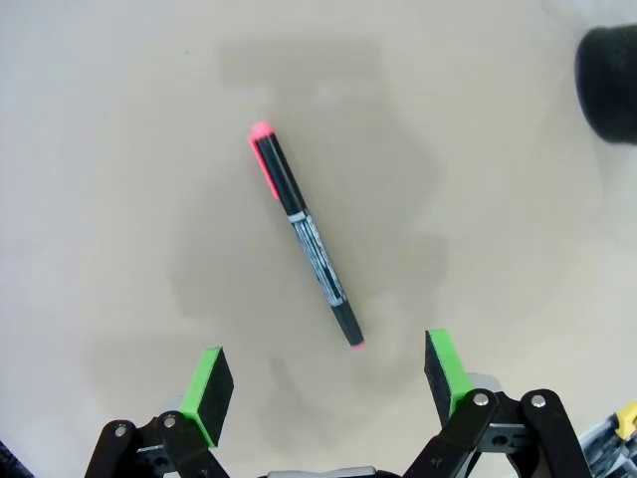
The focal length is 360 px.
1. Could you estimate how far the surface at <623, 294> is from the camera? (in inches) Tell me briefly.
The camera is separated from the surface at <623, 294> by 8.8 inches.
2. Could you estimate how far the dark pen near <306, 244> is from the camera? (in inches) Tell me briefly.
The camera is separated from the dark pen near <306, 244> by 7.3 inches.
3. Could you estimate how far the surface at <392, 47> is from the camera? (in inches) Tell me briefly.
The camera is separated from the surface at <392, 47> by 6.4 inches.
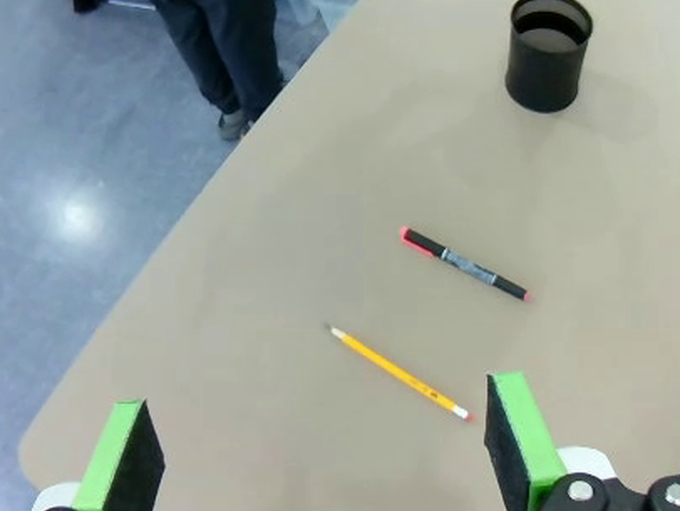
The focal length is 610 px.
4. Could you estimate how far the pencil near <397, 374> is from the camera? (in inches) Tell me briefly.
The camera is separated from the pencil near <397, 374> by 21.0 inches.
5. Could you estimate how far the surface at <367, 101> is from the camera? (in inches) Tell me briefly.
The camera is separated from the surface at <367, 101> by 25.7 inches.
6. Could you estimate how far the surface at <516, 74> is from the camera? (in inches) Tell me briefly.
The camera is separated from the surface at <516, 74> by 23.0 inches.
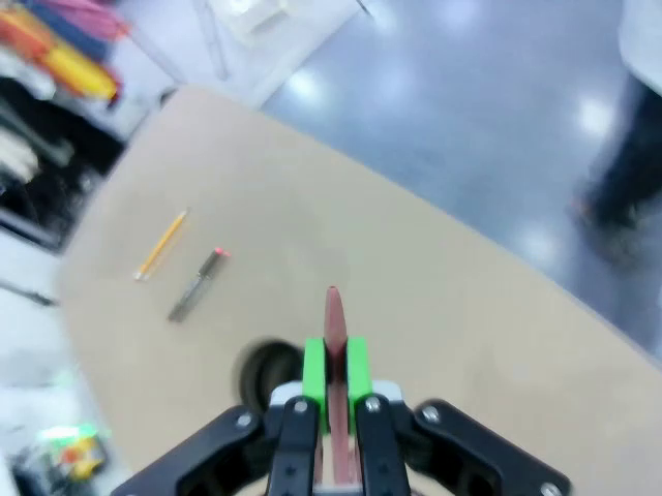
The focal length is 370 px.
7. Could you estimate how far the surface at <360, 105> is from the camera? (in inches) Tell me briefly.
The camera is separated from the surface at <360, 105> by 68.4 inches.
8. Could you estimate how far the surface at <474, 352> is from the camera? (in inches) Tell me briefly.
The camera is separated from the surface at <474, 352> by 14.3 inches.
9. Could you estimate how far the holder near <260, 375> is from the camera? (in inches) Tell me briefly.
The camera is separated from the holder near <260, 375> by 14.0 inches.
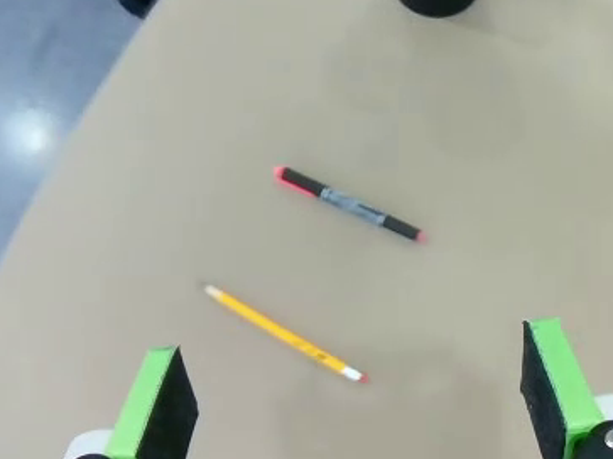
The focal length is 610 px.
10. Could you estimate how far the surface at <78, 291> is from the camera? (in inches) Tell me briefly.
The camera is separated from the surface at <78, 291> by 21.2 inches.
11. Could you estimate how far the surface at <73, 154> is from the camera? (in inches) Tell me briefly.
The camera is separated from the surface at <73, 154> by 22.5 inches.
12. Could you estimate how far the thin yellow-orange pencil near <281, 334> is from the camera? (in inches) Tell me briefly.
The camera is separated from the thin yellow-orange pencil near <281, 334> by 19.1 inches.
